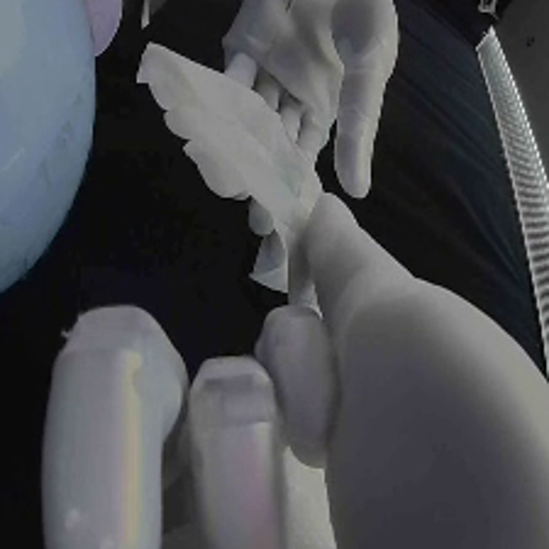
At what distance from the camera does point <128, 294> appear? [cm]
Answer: Point <128, 294> sits about 64 cm away.
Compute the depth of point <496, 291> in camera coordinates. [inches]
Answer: Its depth is about 45 in.
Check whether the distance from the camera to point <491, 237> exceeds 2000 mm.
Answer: No.
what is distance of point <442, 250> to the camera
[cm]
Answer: Estimated at 110 cm.
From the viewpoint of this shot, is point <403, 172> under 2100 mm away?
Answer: Yes.
